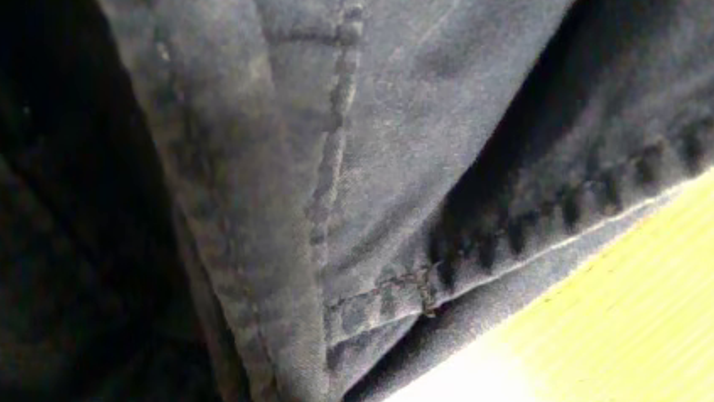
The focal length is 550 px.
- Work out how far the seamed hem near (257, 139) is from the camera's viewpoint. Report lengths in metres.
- Approx. 0.077 metres.
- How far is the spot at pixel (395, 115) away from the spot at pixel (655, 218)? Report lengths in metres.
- Approx. 0.080 metres.
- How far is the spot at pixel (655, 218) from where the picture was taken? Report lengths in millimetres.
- Approx. 142 millimetres.
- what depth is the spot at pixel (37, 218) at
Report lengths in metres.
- Approx. 0.075 metres.
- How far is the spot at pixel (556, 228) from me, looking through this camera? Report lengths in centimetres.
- Approx. 11.6 centimetres.
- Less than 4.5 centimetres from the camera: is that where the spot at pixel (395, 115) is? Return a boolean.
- False
